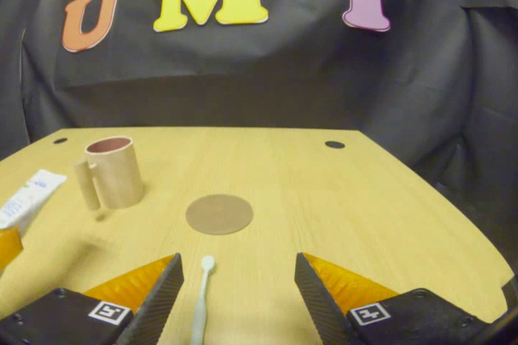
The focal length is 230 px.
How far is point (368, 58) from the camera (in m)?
0.533
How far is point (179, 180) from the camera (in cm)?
38.5
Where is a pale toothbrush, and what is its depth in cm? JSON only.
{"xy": [198, 319], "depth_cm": 14.4}
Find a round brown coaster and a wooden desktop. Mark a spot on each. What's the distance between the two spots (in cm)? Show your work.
Round brown coaster: pixel (219, 214), depth ≈ 29.7 cm
Wooden desktop: pixel (371, 207), depth ≈ 29.6 cm
Offset in the image plane ≈ 22.1 cm
Depth offset = 29.7 - 29.6 = 0.1 cm
Distance = √(offset in the image plane² + depth offset²) = √(22.1² + 0.1²) = 22.1 cm
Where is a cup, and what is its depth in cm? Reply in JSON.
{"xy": [112, 172], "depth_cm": 27.4}
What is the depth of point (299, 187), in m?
0.361
